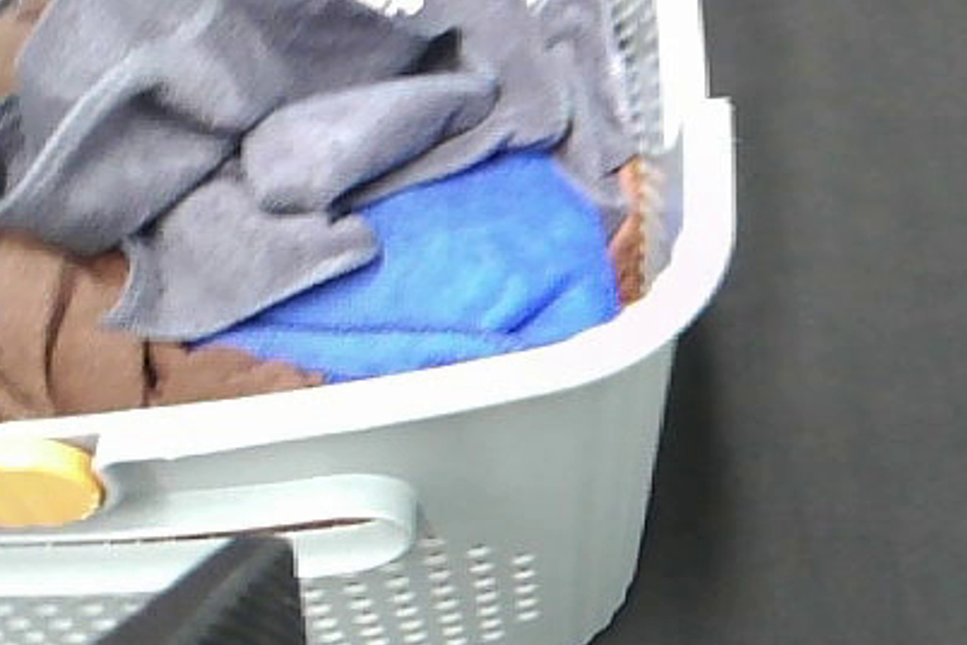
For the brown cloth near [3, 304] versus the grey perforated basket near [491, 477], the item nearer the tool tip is the grey perforated basket.
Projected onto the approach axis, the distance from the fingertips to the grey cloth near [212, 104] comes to 0.282 m.
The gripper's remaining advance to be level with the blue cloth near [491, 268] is 0.266 m.
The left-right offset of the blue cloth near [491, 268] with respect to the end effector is 0.050 m to the left.
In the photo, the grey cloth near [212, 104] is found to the left of the gripper.
